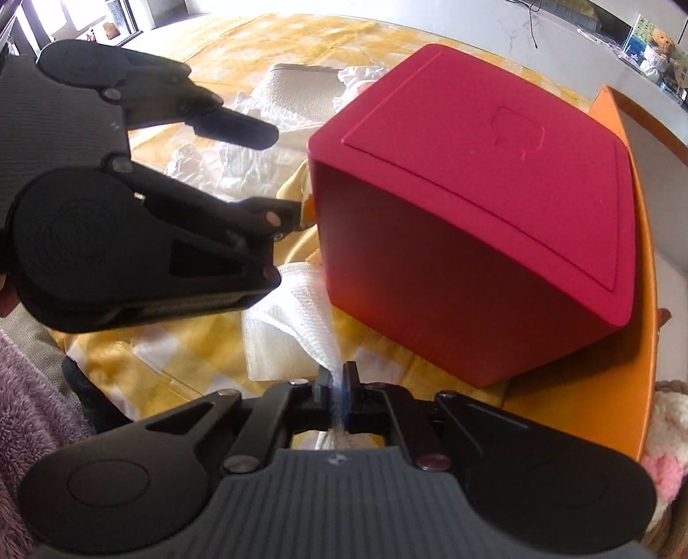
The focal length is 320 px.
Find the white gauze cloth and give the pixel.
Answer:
(291, 329)

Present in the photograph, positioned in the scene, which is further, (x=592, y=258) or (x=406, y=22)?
(x=406, y=22)

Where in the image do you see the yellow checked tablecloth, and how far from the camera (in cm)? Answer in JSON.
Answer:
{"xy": [169, 346], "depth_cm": 19.3}

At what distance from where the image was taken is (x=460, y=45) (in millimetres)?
375

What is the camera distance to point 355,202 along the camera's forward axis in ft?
0.369

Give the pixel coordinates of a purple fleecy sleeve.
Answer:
(33, 412)

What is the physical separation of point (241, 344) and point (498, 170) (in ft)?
0.556

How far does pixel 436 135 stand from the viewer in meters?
0.112

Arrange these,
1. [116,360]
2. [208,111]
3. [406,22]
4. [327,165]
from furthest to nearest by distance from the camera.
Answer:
[406,22] → [116,360] → [208,111] → [327,165]

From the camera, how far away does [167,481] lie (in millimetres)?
46

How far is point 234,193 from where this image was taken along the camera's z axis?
0.728 ft

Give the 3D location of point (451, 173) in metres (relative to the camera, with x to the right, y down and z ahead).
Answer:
(0.036, -0.036, 0.104)

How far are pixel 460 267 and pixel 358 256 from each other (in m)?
0.047

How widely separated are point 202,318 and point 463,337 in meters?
0.160

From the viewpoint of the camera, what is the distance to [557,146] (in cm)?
11.4

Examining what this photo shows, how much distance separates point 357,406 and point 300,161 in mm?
168

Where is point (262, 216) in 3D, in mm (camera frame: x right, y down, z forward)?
(-31, -24, 122)

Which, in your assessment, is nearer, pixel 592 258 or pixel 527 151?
pixel 592 258

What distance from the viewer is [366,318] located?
0.192 metres

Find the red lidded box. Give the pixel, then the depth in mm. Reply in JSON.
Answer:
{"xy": [475, 215], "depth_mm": 97}

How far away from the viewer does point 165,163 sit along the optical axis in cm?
26.7
